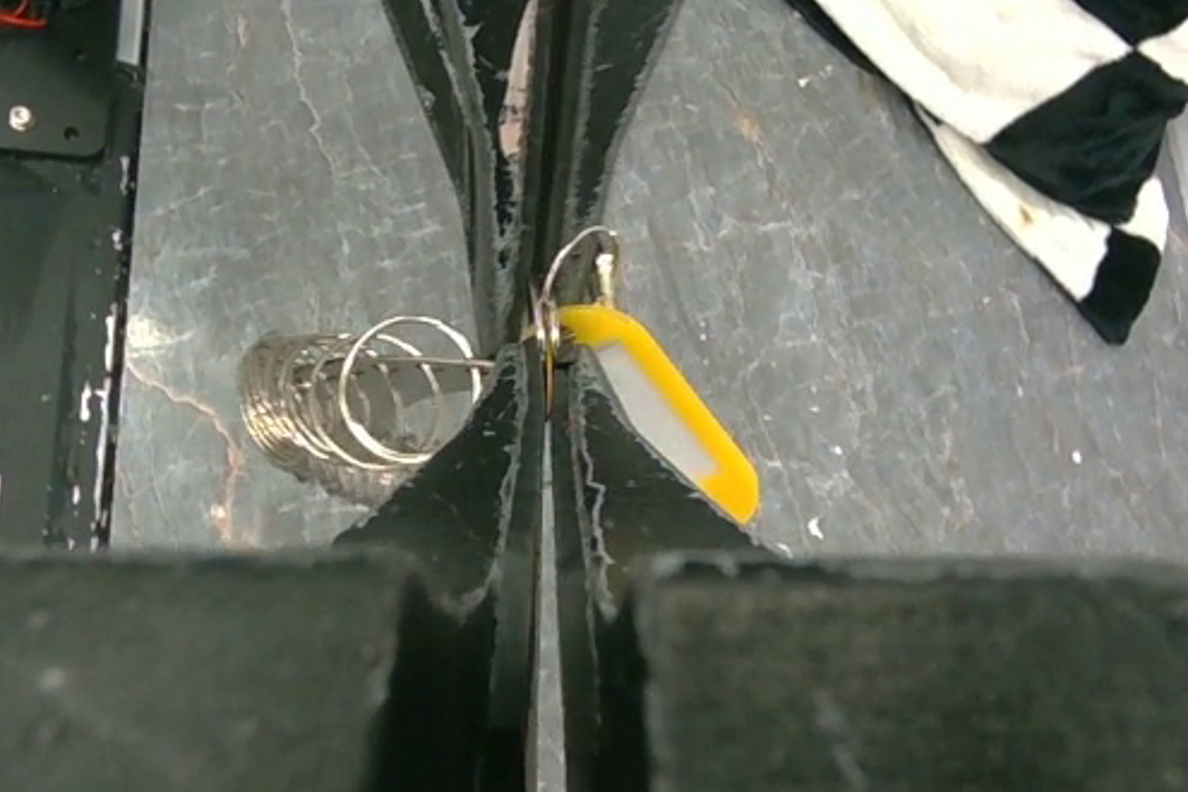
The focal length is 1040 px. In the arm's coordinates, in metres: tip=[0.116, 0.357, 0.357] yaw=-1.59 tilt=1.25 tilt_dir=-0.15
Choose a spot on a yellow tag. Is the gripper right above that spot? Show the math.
Yellow tag: pixel (661, 402)
Spot straight below the gripper: (256, 527)
Gap right in the picture ≈ 0.016 m
Gap up in the picture ≈ -0.005 m, ignoring height (the point only appears above the landing spot because of the viewpoint)
Picture right, in the arm's axes = (cos(yaw), sin(yaw)) = (cos(-1.59), sin(-1.59)) = (-0.019, -1.000)
Picture up, in the arm's axes = (-sin(yaw), cos(yaw)) = (1.000, -0.019)
Move = gap right × picture right + gap up × picture up = 0.016 × (-0.019, -1.000) + (-0.005) × (1.000, -0.019) = (-0.005, -0.016) m
Goal = tip + move = (0.116, 0.357) + (-0.005, -0.016) = (0.111, 0.341) m
Distance to move = √((-0.005)² + (-0.016)²) = 0.017 m
Lined up (within 0.02 m)? 0.017 < 0.02, so yes
